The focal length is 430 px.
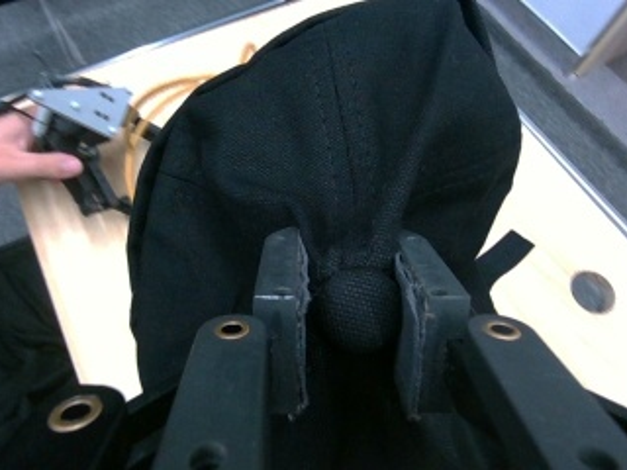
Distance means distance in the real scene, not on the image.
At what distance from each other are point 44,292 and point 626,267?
0.673 meters

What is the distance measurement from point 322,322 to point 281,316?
0.019 m

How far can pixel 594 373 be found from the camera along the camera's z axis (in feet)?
1.427

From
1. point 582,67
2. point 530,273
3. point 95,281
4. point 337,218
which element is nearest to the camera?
point 337,218

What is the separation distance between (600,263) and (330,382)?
504 millimetres

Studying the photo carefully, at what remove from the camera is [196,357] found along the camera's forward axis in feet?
0.213

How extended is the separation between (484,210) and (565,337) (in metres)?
0.386

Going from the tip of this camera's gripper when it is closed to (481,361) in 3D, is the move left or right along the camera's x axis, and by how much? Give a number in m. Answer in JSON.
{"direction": "right", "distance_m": 0.018}

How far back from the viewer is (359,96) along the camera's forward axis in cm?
12.2

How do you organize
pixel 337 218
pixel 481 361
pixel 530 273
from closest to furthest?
pixel 481 361 → pixel 337 218 → pixel 530 273

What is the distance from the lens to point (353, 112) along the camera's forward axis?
12.0 centimetres

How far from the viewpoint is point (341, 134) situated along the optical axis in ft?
0.386

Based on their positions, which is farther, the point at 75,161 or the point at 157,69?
the point at 157,69

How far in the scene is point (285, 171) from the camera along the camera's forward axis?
120mm

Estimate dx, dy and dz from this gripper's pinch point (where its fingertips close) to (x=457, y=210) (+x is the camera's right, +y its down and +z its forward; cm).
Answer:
(3.9, -1.4, 2.4)

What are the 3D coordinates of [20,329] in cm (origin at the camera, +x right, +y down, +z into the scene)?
(-32.7, 10.6, 46.7)

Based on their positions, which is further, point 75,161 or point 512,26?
point 512,26

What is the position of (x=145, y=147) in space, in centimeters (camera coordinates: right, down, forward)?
(-19.0, -9.9, 47.9)

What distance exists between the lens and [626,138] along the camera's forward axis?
1.340 metres

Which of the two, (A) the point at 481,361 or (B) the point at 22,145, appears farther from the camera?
(B) the point at 22,145

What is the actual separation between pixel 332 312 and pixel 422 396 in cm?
2.5

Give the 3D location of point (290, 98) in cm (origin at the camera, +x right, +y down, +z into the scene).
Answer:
(-0.7, -4.1, 12.9)

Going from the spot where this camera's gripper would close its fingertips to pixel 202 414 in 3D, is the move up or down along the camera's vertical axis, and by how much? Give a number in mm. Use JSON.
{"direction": "down", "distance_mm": 16}

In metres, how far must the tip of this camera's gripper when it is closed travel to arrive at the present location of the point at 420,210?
0.033

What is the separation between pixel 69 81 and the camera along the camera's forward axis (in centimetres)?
37.9

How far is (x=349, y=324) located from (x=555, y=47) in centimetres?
175.2

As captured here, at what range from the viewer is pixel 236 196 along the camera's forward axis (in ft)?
0.403
